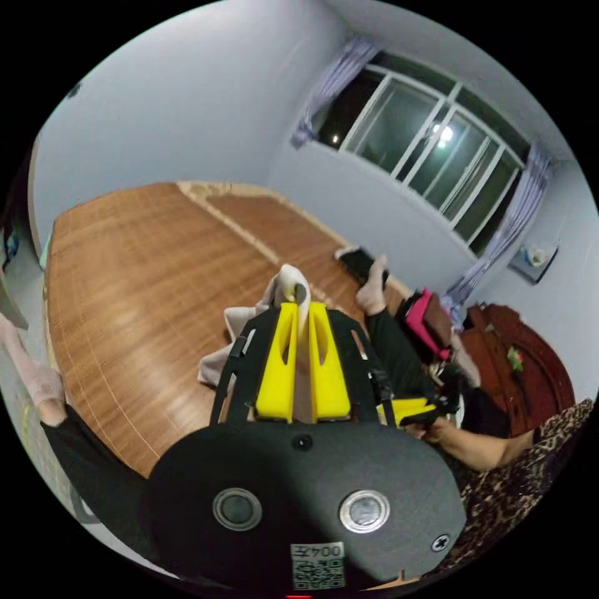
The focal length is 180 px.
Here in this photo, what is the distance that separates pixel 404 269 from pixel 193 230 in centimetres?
230.3

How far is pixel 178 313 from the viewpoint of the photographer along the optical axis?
1.334ft

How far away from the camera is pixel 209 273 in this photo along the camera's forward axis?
544 millimetres

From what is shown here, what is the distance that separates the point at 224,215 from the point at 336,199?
1.75 metres

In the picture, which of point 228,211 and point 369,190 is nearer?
point 228,211

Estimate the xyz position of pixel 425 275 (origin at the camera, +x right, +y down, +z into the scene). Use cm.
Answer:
(160.3, -39.5, 195.9)

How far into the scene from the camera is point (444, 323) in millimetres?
772

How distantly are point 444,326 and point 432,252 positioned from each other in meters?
1.57

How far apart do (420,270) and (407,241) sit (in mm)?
418

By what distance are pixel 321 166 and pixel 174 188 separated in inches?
74.90

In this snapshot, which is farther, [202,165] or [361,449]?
[202,165]

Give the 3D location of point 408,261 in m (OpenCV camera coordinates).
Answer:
(1.365, -0.574, 1.996)

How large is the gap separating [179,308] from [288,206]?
131.4cm

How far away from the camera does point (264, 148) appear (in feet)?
5.79

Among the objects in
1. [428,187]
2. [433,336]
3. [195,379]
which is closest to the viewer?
[195,379]

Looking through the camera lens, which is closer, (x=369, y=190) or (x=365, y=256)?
(x=365, y=256)

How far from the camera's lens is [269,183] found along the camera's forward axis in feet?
7.43

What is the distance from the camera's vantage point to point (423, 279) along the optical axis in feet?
6.54

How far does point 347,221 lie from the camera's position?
2.12 m

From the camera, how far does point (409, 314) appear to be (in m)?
0.76

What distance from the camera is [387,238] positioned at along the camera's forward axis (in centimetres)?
200.3

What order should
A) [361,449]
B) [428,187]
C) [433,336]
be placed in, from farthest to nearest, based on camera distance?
[428,187], [433,336], [361,449]

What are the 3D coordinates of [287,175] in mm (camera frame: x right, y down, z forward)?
(-206, -1865, 2118)
